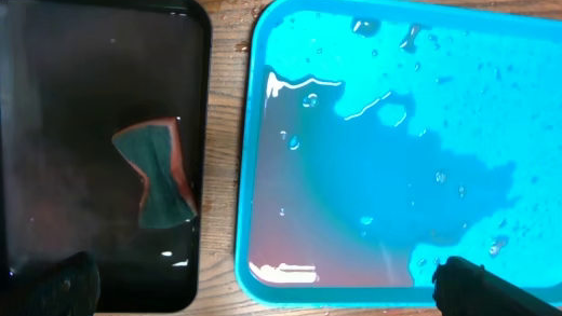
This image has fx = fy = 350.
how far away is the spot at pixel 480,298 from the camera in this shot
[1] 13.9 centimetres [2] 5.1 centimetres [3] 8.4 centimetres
3

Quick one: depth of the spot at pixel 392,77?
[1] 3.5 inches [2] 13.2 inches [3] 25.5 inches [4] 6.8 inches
2

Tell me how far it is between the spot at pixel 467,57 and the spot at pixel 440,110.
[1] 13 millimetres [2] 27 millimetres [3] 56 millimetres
3

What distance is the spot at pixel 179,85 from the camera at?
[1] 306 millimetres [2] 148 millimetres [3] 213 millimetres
1

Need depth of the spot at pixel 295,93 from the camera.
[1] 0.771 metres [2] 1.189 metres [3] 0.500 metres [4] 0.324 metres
4

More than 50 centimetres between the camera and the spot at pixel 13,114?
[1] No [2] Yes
1

